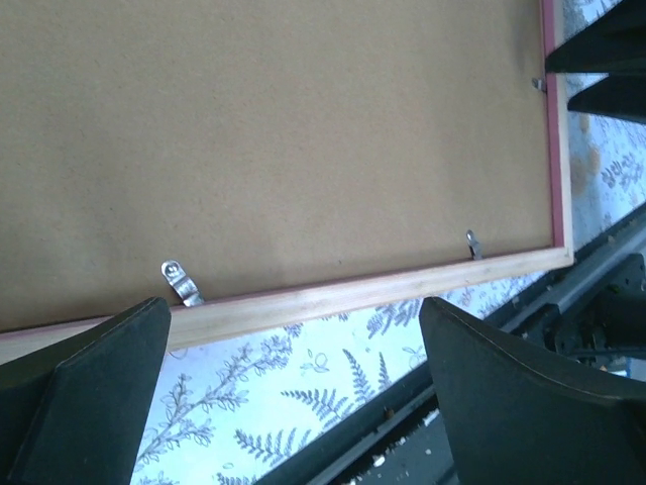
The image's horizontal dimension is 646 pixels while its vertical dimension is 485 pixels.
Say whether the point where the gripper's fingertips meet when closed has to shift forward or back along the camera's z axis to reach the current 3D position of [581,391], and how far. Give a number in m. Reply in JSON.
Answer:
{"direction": "back", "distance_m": 0.080}

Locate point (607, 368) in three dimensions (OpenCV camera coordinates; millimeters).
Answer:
(261, 116, 406)

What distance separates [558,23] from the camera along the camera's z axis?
0.37 metres

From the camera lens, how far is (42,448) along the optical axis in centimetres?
7.3

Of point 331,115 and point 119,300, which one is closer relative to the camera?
point 119,300

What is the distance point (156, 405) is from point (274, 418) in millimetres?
60

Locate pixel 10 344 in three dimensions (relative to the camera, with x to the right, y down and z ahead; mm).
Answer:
(-111, 36, 147)

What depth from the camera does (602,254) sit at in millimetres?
440

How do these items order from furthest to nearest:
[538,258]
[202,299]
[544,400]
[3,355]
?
[538,258]
[202,299]
[3,355]
[544,400]

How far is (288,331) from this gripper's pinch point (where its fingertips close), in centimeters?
7.4

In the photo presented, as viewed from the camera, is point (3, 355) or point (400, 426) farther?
point (400, 426)

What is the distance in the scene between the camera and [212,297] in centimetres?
19.5

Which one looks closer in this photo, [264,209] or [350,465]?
[264,209]

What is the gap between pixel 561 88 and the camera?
36.8 centimetres

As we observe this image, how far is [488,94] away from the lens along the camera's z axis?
0.32 m

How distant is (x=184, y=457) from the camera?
0.18 m

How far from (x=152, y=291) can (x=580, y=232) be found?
1.274 ft

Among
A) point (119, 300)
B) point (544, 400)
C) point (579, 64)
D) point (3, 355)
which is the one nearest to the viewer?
point (544, 400)

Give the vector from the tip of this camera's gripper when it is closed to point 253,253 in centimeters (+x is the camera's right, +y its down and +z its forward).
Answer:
(-2.4, -1.5, 5.8)

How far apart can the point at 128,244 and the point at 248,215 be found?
0.185 ft

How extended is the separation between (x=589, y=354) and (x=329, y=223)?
296 millimetres

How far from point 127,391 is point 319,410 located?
13.9cm

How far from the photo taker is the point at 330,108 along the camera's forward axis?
23.6cm

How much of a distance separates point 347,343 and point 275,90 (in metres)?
0.14

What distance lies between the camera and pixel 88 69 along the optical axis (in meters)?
0.17

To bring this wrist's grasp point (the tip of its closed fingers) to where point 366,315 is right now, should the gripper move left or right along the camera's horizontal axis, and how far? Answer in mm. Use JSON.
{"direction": "right", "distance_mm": 34}

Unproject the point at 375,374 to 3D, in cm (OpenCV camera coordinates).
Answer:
(3.1, 7.7, 25.4)
